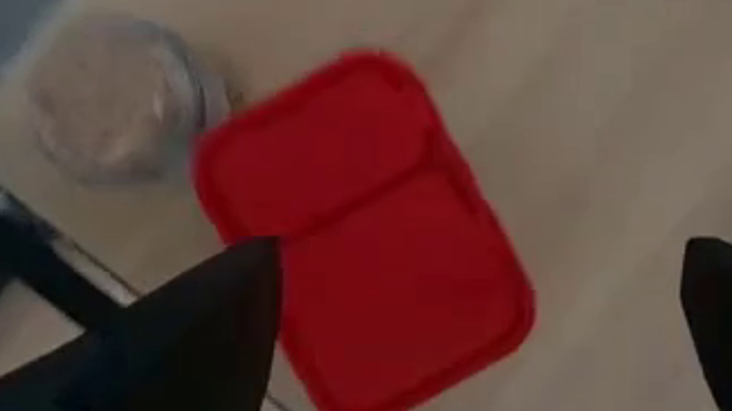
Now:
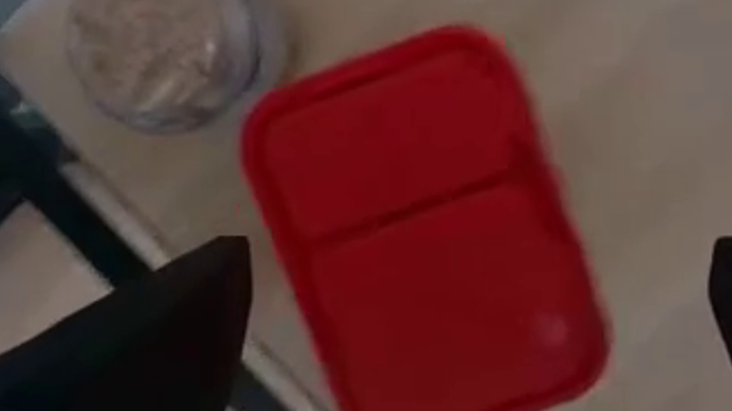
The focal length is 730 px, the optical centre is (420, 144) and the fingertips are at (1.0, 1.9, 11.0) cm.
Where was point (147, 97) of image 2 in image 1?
[107, 155]
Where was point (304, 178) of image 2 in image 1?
[249, 195]
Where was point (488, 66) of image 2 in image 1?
[398, 80]
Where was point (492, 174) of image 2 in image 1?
[411, 166]
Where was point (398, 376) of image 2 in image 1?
[354, 354]
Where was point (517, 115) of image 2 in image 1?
[427, 116]
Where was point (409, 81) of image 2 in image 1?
[327, 100]
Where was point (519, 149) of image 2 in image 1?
[430, 139]
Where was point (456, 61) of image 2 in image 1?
[369, 79]
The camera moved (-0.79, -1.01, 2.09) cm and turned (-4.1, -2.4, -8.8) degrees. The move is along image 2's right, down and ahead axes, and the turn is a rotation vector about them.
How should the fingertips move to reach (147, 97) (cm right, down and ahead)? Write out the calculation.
Same point in image 1: (107, 155)
Lens distortion: small
Corrected for the turn = (107, 155) rotated by (4.1, 2.4, 8.8) degrees = (147, 58)
Disparity in y = 58 - 97 = -39 px
Pixels from centre = 58 - 144 = -86 px
Depth = (focal length * move down - pixels from centre * move ahead) / disparity = (730 * (-1.01) - (-86) * 2.09) / (-39) = (-737.3 - (-179.74)) / (-39) = -557.56 / (-39) = 14.3 cm
Right of the camera = (x - centre x) * depth / focal length = (147 - 420) * 14.3 / 730 = -5.3 cm
Down from the camera = (y - centre y) * depth / focal length = (97 - 144) * 14.3 / 730 = -0.9 cm
Offset = (right, down, depth) - fingertips = (-5.3, -0.9, 14.3) - (1.0, 1.9, 11.0) = (-6.3, -2.8, 3.3) cm
Between the fingers? no
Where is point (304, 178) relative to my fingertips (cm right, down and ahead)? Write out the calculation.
Same point in image 1: (249, 195)
Lens distortion: small
Corrected for the turn = (249, 195) rotated by (4.1, 2.4, 8.8) degrees = (279, 119)
Disparity in y = 119 - 178 = -59 px
Pixels from centre = 119 - 144 = -25 px
Depth = (focal length * move down - pixels from centre * move ahead) / disparity = (730 * (-1.01) - (-25) * 2.09) / (-59) = (-737.3 - (-52.25)) / (-59) = -685.05 / (-59) = 11.6 cm
Right of the camera = (x - centre x) * depth / focal length = (304 - 420) * 11.6 / 730 = -1.8 cm
Down from the camera = (y - centre y) * depth / focal length = (178 - 144) * 11.6 / 730 = 0.5 cm
Offset = (right, down, depth) - fingertips = (-1.8, 0.5, 11.6) - (1.0, 1.9, 11.0) = (-2.8, -1.4, 0.6) cm
Between the fingers? maybe
